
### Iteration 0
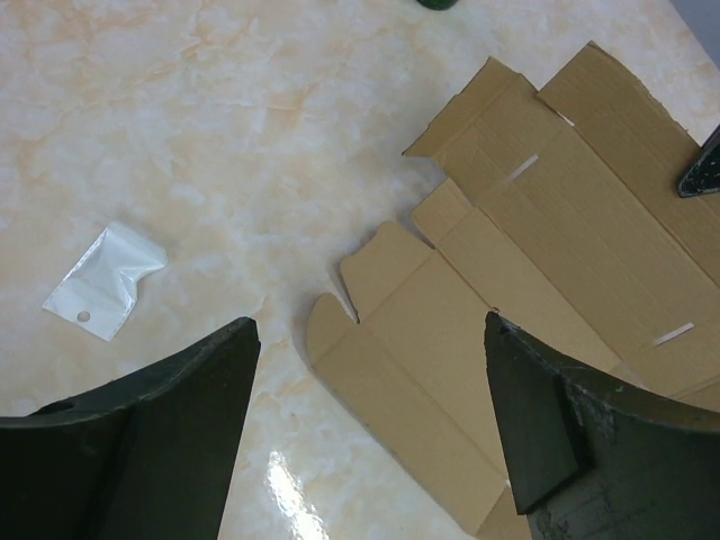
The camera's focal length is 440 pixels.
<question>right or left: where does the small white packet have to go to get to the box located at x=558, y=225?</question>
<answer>right</answer>
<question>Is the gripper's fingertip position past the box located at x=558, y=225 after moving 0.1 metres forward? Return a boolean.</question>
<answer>false</answer>
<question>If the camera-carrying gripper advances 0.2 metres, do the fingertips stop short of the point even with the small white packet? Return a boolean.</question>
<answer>false</answer>

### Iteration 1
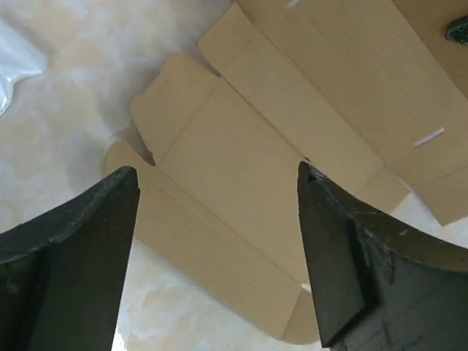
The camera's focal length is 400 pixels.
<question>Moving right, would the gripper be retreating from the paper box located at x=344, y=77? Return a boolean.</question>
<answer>false</answer>
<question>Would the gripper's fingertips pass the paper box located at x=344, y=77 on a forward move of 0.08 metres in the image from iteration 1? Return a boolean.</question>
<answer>false</answer>
